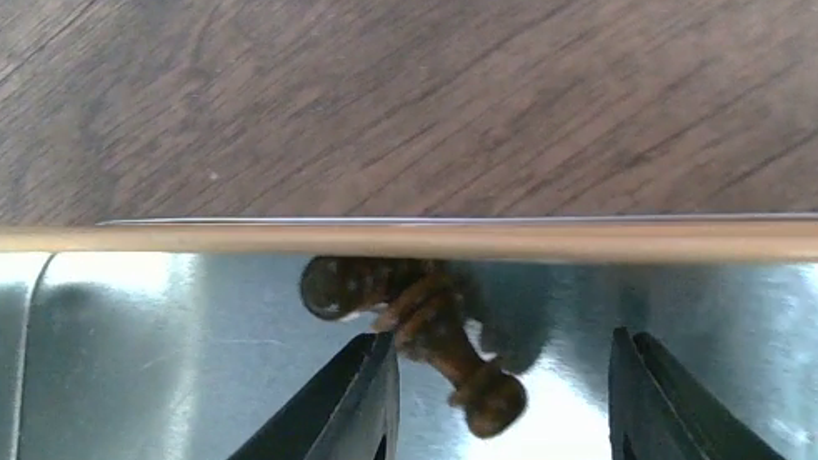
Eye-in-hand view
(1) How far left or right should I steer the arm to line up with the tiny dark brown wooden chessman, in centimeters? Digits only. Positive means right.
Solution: -1.5
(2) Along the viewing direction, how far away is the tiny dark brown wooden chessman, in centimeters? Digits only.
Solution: 11.1
